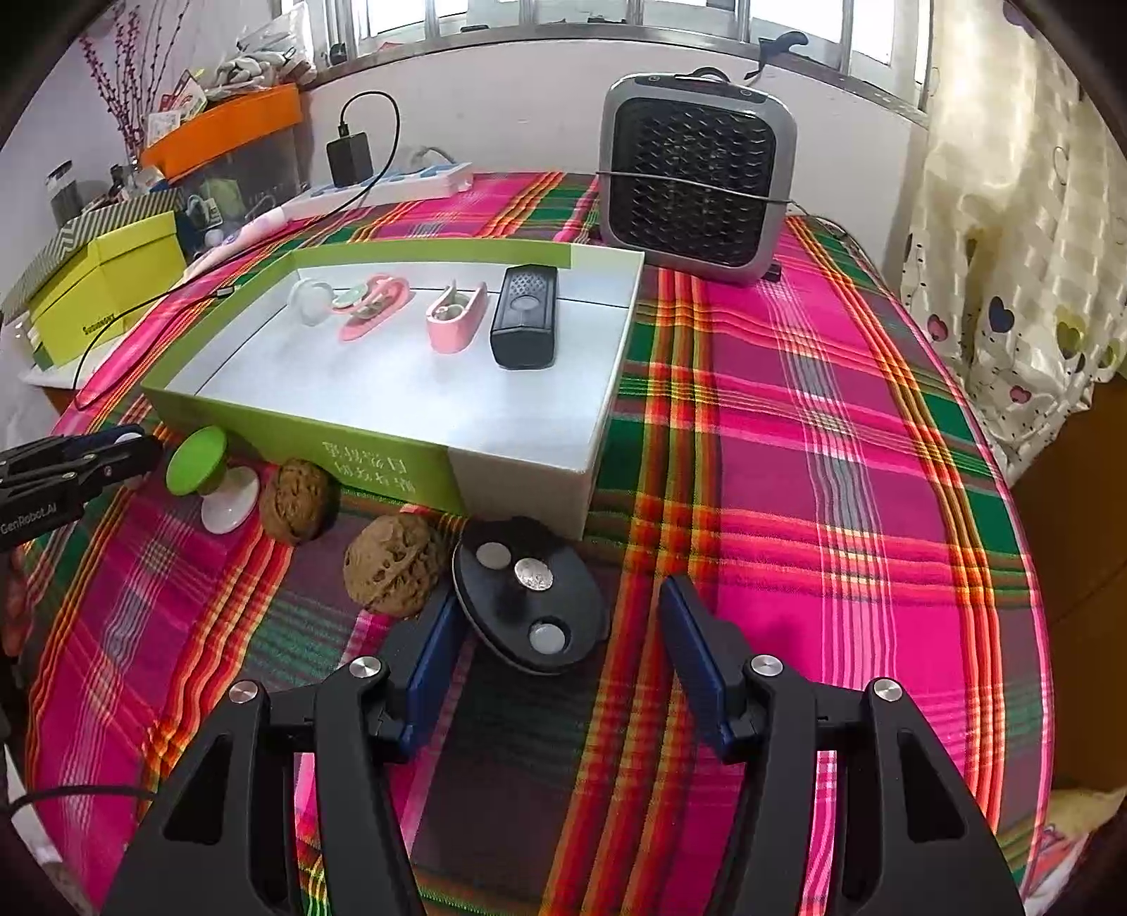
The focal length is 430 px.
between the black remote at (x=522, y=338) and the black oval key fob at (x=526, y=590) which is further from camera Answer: The black remote.
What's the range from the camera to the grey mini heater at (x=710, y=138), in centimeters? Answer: 17.4 cm.
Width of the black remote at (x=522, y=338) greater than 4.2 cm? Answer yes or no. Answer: No.
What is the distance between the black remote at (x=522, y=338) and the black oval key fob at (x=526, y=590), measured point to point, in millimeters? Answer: 110 mm.
